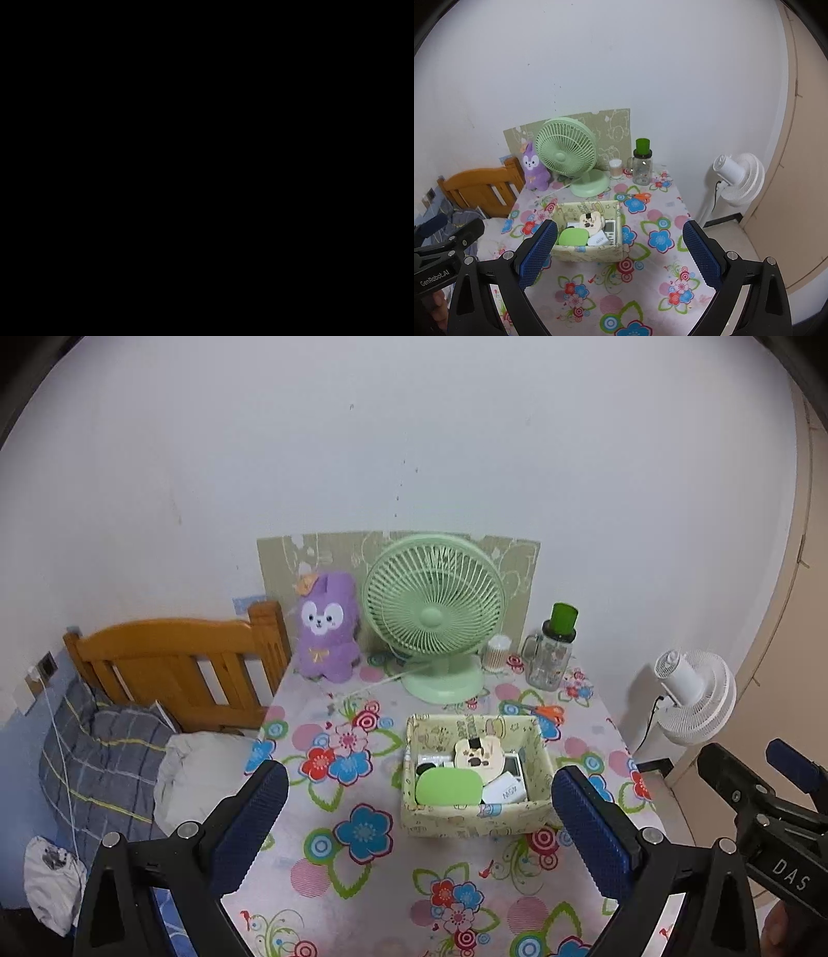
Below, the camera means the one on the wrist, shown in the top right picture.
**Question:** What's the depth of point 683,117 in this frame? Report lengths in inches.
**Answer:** roughly 24.8 in

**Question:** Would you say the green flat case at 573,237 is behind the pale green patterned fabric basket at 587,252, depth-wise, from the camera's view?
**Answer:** yes

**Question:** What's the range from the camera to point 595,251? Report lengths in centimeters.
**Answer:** roughly 34.1 cm

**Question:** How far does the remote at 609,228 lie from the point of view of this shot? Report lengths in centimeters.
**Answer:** roughly 45.9 cm

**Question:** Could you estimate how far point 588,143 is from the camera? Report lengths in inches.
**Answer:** roughly 17.7 in

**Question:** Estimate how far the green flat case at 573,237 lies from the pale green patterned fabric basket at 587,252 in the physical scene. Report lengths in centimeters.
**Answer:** roughly 9.1 cm

